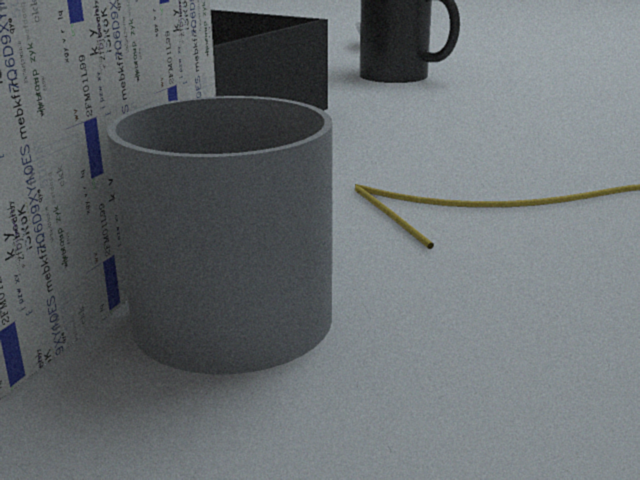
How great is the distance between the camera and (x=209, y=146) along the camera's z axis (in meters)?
0.336

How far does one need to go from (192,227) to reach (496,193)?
0.252m

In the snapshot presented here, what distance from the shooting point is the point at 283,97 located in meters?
0.590

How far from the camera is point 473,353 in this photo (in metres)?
0.301

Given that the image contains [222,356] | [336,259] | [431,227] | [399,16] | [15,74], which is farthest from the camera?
[399,16]

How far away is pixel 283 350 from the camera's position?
29.3 centimetres

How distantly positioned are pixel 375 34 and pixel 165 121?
0.450 meters

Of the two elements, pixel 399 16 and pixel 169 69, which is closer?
pixel 169 69

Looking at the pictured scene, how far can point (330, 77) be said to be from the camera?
76.7 cm

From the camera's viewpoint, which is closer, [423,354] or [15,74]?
[15,74]

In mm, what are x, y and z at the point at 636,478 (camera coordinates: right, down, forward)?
(98, 74, 236)

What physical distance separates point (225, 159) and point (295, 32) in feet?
1.171

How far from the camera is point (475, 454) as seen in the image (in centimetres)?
24.7

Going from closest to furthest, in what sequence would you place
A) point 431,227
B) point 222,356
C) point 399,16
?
point 222,356
point 431,227
point 399,16

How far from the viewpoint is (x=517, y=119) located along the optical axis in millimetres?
618

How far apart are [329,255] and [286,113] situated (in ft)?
0.216

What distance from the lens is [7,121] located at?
0.258 m

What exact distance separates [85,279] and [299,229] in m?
0.096

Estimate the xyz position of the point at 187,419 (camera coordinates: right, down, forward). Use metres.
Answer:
(-0.046, 0.062, 0.264)

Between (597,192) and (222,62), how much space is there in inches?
10.16

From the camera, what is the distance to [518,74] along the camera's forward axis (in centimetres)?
77.5

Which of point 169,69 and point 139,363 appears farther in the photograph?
point 169,69

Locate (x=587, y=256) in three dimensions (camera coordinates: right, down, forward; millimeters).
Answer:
(135, 8, 382)
